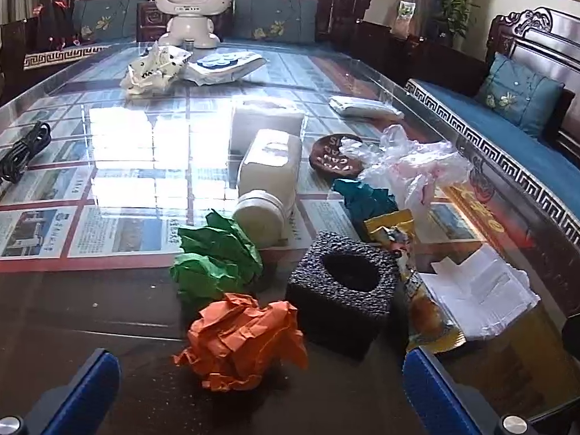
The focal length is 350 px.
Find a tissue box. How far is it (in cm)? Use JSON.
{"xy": [265, 119], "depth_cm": 37.9}
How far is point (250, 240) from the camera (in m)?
0.25
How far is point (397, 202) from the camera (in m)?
0.30
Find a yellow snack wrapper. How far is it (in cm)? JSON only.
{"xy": [417, 294], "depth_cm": 21.2}
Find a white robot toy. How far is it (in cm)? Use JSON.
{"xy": [191, 4], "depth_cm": 90.9}
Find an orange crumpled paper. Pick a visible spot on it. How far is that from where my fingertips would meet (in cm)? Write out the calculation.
Where the fingertips would meet: at (260, 344), depth: about 13.1 cm
Orange crumpled paper: at (242, 339), depth: about 16.5 cm
Ahead = object depth - fingertip depth = 16.5 - 13.1 = 3.4 cm
Right of the fingertips: about -0.9 cm
Down from the fingertips: about 0.7 cm
Straight-line distance = sqrt(ahead^2 + right^2 + down^2) = sqrt(3.4^2 + (-0.9)^2 + 0.7^2) = 3.6 cm
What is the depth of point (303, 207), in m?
0.33
